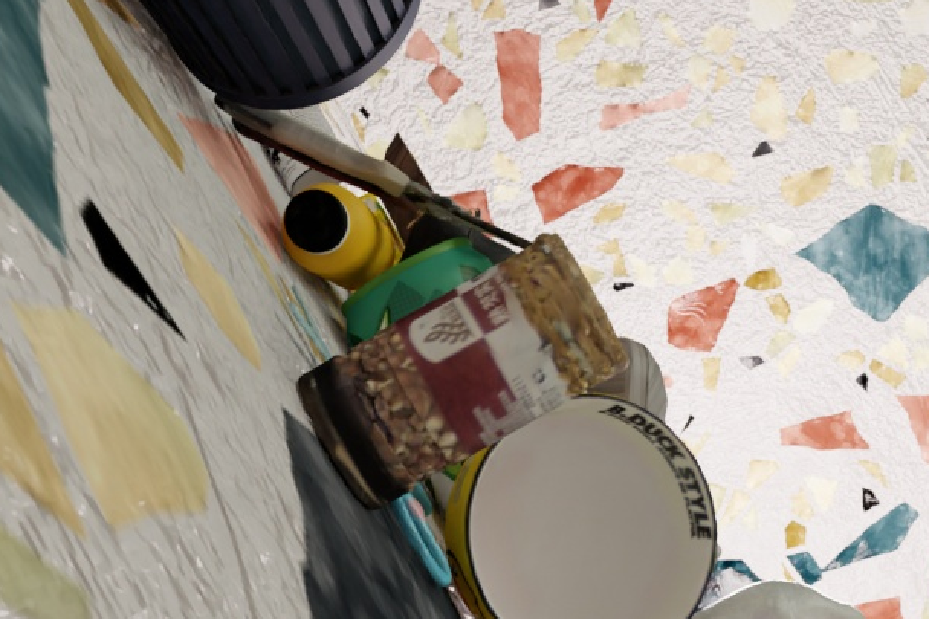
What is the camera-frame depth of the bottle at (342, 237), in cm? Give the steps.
Edge pixels: (282, 242), (401, 242)
Physical size across the view ≈ 5.9 cm
Size in pixels = 401 - 282 = 119 px
Focal length ≈ 1400 px
Distance = focal length × physical size / size in pixels = 1400 × 5.9 / 119 = 69.4 cm
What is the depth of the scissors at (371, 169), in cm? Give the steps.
Edge pixels: (215, 103), (527, 247)
Physical size across the view ≈ 17.2 cm
Size in pixels = √((527 - 215)² + (247 - 103)²) = 344 px
Distance = focal length × physical size / size in pixels = 1400 × 17.2 / 344 = 70.0 cm
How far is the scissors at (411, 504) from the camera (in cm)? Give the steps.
Edge pixels: (298, 302), (444, 588)
Physical size across the view ≈ 13.2 cm
Size in pixels = √((444 - 298)² + (588 - 302)²) = 321 px
Distance = focal length × physical size / size in pixels = 1400 × 13.2 / 321 = 57.6 cm
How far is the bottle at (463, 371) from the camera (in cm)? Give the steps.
Edge pixels: (326, 454), (596, 296)
Physical size across the view ≈ 11.1 cm
Size in pixels = √((596 - 326)² + (454 - 296)²) = 313 px
Distance = focal length × physical size / size in pixels = 1400 × 11.1 / 313 = 49.6 cm
